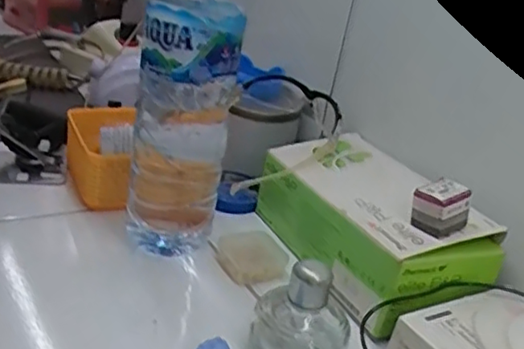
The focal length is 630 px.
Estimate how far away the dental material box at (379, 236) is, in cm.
60.8
